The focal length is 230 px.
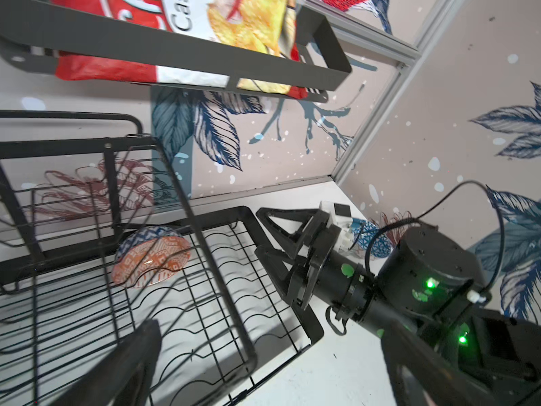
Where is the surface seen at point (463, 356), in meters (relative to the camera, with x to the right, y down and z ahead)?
(0.175, 0.130, 0.210)

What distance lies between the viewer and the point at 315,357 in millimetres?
425

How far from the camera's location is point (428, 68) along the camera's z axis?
2.008 ft

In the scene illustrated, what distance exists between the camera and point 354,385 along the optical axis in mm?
417

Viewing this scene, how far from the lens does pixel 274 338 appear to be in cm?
42.0

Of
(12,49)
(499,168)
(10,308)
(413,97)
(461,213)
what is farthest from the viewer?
(413,97)

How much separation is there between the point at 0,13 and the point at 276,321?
474 millimetres

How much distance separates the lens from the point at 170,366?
0.337 m

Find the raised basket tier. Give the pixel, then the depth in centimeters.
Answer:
(62, 197), 42.4 centimeters

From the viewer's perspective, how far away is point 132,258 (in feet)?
1.103

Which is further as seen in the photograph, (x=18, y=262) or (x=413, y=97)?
(x=413, y=97)

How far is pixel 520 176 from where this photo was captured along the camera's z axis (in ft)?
1.668

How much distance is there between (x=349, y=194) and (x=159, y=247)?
730 mm

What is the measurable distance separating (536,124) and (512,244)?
25.3 centimetres

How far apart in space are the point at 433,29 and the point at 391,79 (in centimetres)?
13.4

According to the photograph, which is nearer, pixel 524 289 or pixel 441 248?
pixel 441 248

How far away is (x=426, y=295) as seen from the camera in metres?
0.199

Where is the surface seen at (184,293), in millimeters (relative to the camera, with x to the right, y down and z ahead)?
(-150, 147, 399)
